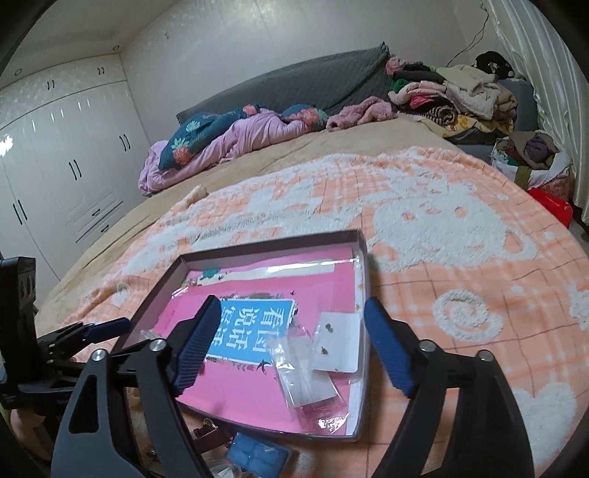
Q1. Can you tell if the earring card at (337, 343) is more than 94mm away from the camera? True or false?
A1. True.

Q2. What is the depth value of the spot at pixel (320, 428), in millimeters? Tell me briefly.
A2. Around 128mm.

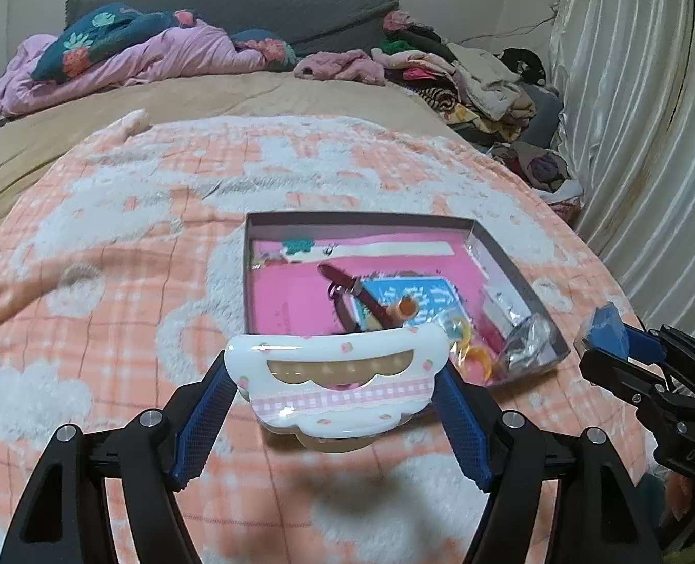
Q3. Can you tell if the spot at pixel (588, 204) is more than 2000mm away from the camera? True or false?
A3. False.

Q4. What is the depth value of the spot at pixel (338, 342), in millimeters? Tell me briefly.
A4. Around 101mm.

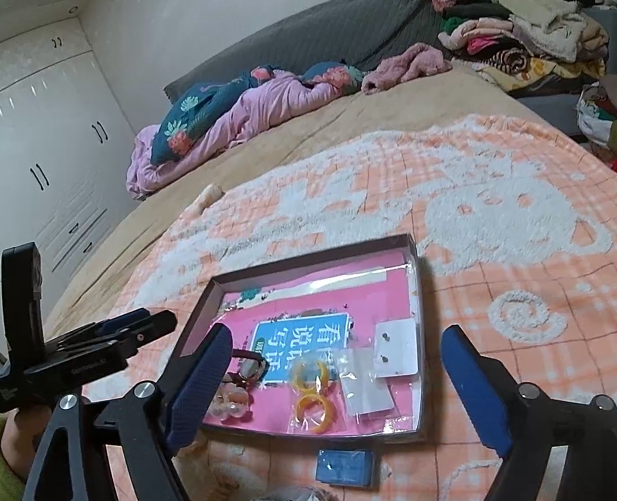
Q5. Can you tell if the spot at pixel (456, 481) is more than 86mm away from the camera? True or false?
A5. True.

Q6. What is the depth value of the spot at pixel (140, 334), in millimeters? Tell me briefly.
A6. Around 191mm.

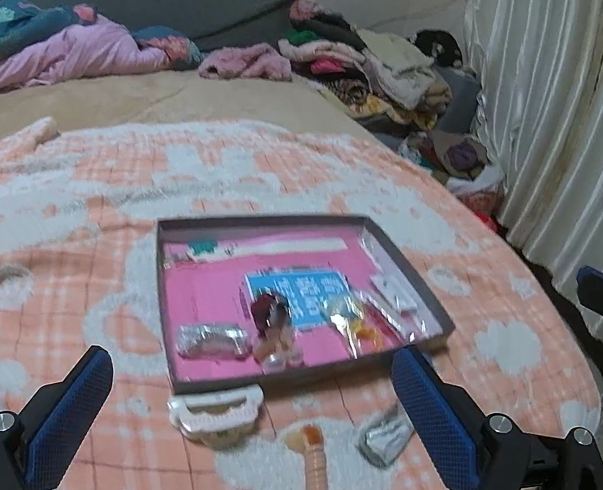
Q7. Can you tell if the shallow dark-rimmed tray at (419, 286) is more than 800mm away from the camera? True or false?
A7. False.

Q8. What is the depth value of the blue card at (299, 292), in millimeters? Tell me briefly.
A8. Around 395mm.

